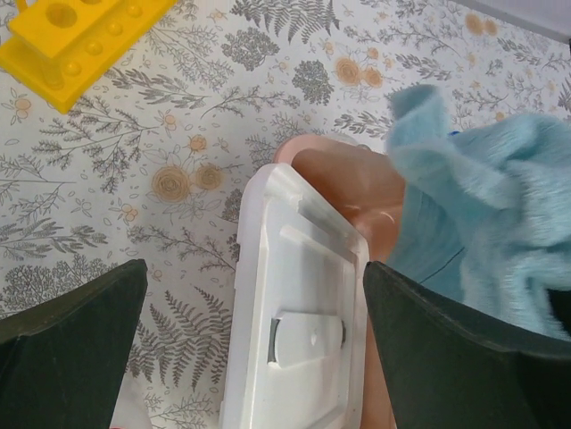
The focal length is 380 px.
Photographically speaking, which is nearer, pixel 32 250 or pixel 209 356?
pixel 32 250

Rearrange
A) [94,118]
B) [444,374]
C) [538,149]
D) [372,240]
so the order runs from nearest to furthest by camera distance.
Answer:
[444,374]
[538,149]
[94,118]
[372,240]

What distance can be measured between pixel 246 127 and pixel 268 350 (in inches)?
11.00

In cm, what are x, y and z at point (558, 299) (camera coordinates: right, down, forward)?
(12.9, 4.1, 18.9)

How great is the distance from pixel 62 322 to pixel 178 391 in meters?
0.322

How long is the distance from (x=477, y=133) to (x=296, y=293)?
16.4 cm

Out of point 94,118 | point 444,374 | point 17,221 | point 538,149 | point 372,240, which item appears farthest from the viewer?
point 372,240

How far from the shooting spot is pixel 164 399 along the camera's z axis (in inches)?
14.06

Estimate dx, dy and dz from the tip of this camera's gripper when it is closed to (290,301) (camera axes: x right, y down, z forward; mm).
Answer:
(15, 43, 131)

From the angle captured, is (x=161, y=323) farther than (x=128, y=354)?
Yes

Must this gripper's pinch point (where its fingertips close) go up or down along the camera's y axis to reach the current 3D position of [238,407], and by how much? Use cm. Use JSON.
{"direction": "down", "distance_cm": 8.0}

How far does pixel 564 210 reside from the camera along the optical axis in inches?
6.72

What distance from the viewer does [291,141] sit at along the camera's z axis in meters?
0.295

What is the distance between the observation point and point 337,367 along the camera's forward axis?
394mm

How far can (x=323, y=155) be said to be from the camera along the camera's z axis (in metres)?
0.311

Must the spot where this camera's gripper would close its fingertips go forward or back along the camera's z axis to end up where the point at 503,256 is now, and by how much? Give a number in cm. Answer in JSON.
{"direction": "forward", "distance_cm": 3.9}

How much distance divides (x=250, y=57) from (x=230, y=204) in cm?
18.5

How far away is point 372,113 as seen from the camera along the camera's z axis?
52.9 cm

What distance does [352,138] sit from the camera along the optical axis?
0.508 m

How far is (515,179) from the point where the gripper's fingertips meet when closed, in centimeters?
12.3

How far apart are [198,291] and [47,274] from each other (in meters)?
0.140

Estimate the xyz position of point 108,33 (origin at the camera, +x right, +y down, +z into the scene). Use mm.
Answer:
(-182, -185, 381)

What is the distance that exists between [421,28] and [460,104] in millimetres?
131

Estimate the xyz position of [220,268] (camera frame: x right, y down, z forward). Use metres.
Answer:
(-0.069, 0.057, 0.404)

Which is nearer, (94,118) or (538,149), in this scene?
(538,149)

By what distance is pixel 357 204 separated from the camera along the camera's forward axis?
1.403 feet

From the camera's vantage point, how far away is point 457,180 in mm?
188
